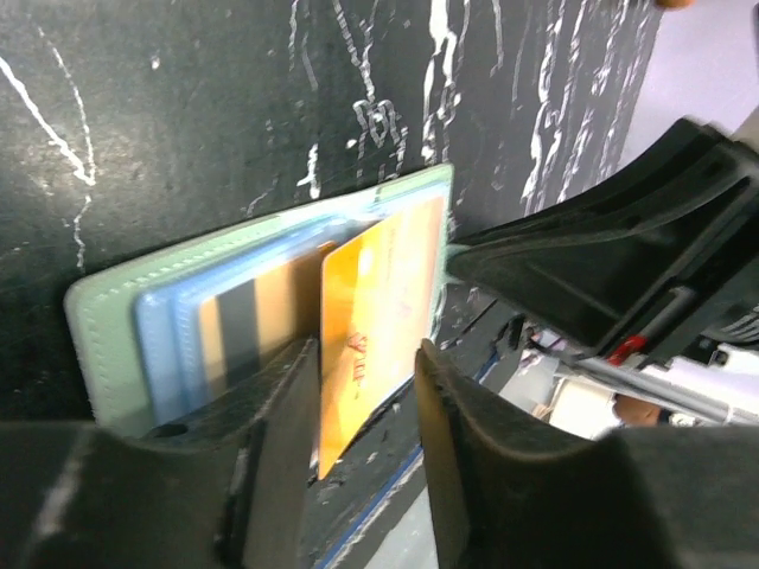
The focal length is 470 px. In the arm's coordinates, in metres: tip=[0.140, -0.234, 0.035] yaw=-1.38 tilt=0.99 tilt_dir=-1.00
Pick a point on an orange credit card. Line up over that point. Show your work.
Orange credit card: pixel (377, 279)
Where the gripper would land: (337, 334)
Error right in the image ~ 0.024 m
Error up in the image ~ 0.010 m
Image right, in the arm's axes = (cos(yaw), sin(yaw)) = (cos(-1.38), sin(-1.38)) = (0.190, -0.982)
Image up, in the arm's axes = (-sin(yaw), cos(yaw)) = (0.982, 0.190)
Move = error right * image right + error up * image up = 0.024 * (0.190, -0.982) + 0.010 * (0.982, 0.190) = (0.014, -0.022) m
Target = tip + move = (0.140, -0.234) + (0.014, -0.022) = (0.154, -0.256) m
Distance to move = sqrt(0.014**2 + (-0.022)**2) = 0.026 m
Lined up to begin with (within 0.02 m)? 0.026 >= 0.02, so no
